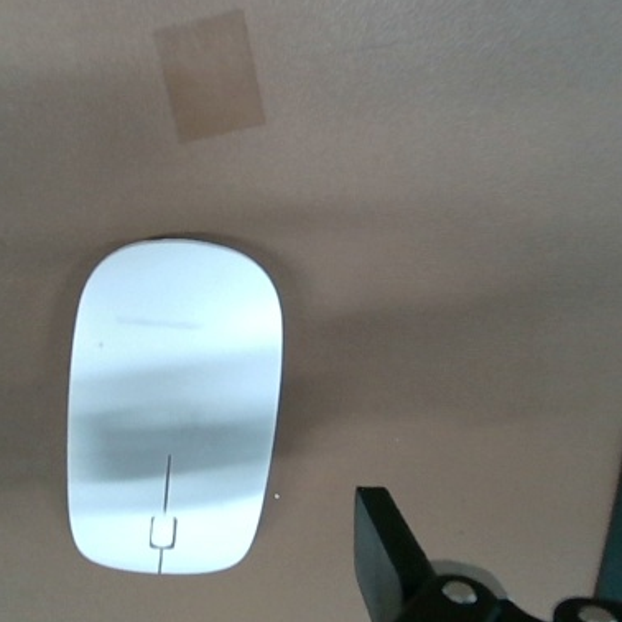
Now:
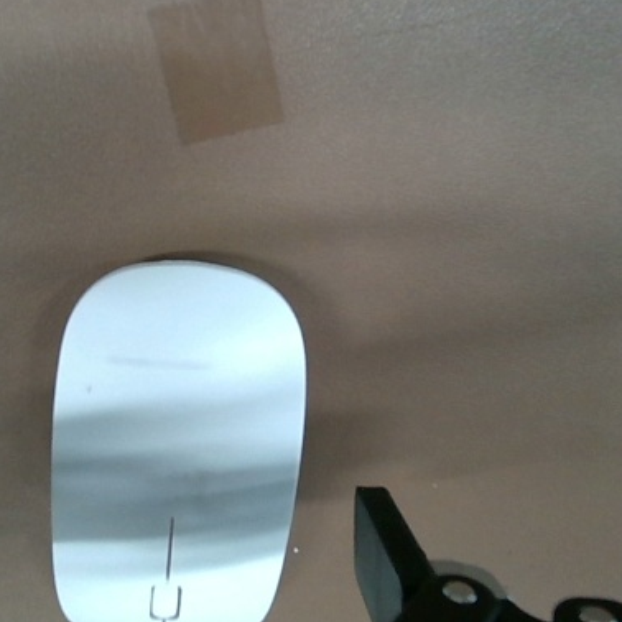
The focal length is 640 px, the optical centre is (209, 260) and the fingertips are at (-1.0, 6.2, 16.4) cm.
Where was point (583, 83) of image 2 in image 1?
[515, 93]
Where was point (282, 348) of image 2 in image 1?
[263, 315]
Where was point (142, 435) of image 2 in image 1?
[144, 388]
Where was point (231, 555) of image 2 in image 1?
[217, 495]
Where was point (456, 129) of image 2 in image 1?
[410, 131]
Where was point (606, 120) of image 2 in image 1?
[535, 125]
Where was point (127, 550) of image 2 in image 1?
[130, 489]
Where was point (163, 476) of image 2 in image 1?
[162, 424]
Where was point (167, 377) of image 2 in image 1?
[166, 337]
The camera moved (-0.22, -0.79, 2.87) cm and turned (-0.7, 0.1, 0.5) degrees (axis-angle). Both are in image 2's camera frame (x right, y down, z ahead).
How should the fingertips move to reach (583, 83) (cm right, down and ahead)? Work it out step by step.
In image 1: (515, 93)
Lens distortion: small
Without the rotation = (515, 93) rotated by (0.7, -0.1, -0.5) degrees = (513, 82)
Shift in x = 513 - 583 = -70 px
Pixels from centre = 513 - 209 = 304 px
Depth = (focal length * move right - pixels from centre * move ahead) / shift = (640 * (-0.22) - 304 * 2.87) / (-70) = (-140.8 - 872.48) / (-70) = -1013.28 / (-70) = 14.5 cm
Right of the camera = (x - centre x) * depth / focal length = (583 - 209) * 14.5 / 640 = 8.5 cm
Down from the camera = (y - centre y) * depth / focal length = (83 - 260) * 14.5 / 640 = -4.0 cm
Offset = (right, down, depth) - fingertips = (8.5, -4.0, 14.5) - (-1.0, 6.2, 16.4) = (9.5, -10.2, -1.9) cm
If I closed now, would that point be between the fingertips? no
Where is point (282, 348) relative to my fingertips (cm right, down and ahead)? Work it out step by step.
In image 1: (263, 315)
Lens distortion: small
Without the rotation = (263, 315) rotated by (0.7, -0.1, -0.5) degrees = (262, 307)
Shift in y = 307 - 348 = -41 px
Pixels from centre = 307 - 260 = 47 px
Depth = (focal length * move down - pixels from centre * move ahead) / shift = (640 * (-0.79) - 47 * 2.87) / (-41) = (-505.6 - 134.89) / (-41) = -640.49 / (-41) = 15.6 cm
Right of the camera = (x - centre x) * depth / focal length = (282 - 209) * 15.6 / 640 = 1.8 cm
Down from the camera = (y - centre y) * depth / focal length = (348 - 260) * 15.6 / 640 = 2.1 cm
Offset = (right, down, depth) - fingertips = (1.8, 2.1, 15.6) - (-1.0, 6.2, 16.4) = (2.8, -4.1, -0.8) cm
If I closed now, would that point be between the fingertips? no
